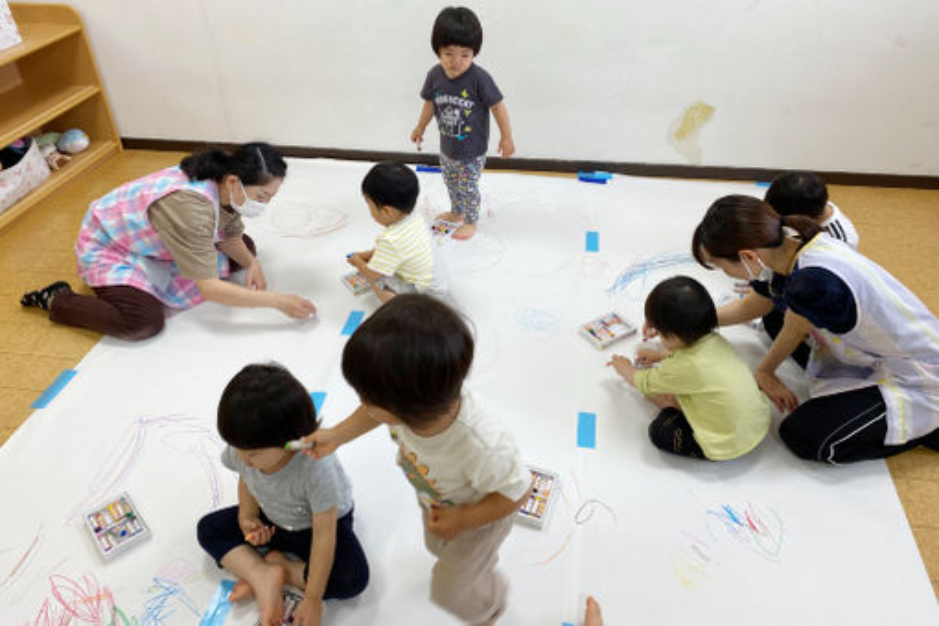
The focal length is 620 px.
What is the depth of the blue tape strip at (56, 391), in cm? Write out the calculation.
Edge pixels: (73, 369), (34, 409)
Actual size ≈ 17.8 cm
Apparent size = √((73 - 34)² + (409 - 369)²) = 56 px
Distance = focal length × actual size / apparent size = 620 × 17.8 / 56 = 197.1 cm
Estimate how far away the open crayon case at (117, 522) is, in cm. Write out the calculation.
Edge pixels: (92, 541), (140, 512)
Actual size ≈ 14.0 cm
Apparent size = √((140 - 92)² + (541 - 512)²) = 56 px
Distance = focal length × actual size / apparent size = 620 × 14.0 / 56 = 155.0 cm
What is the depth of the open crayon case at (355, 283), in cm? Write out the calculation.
Edge pixels: (345, 274), (366, 293)
Actual size ≈ 11.0 cm
Apparent size = √((366 - 345)² + (293 - 274)²) = 28 px
Distance = focal length × actual size / apparent size = 620 × 11.0 / 28 = 243.6 cm
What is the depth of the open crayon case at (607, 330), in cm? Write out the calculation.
Edge pixels: (586, 340), (628, 321)
Actual size ≈ 15.7 cm
Apparent size = √((628 - 586)² + (340 - 321)²) = 46 px
Distance = focal length × actual size / apparent size = 620 × 15.7 / 46 = 211.6 cm
